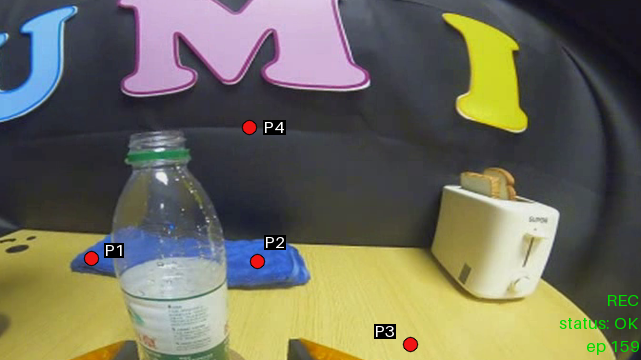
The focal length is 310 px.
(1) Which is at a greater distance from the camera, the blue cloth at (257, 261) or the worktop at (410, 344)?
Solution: blue cloth
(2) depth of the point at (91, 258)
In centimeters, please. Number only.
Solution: 35.9
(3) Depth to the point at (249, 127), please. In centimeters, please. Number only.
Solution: 51.4
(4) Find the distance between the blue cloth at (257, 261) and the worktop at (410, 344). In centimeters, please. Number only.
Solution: 24.4
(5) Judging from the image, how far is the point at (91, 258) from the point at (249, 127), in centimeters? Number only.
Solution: 34.9
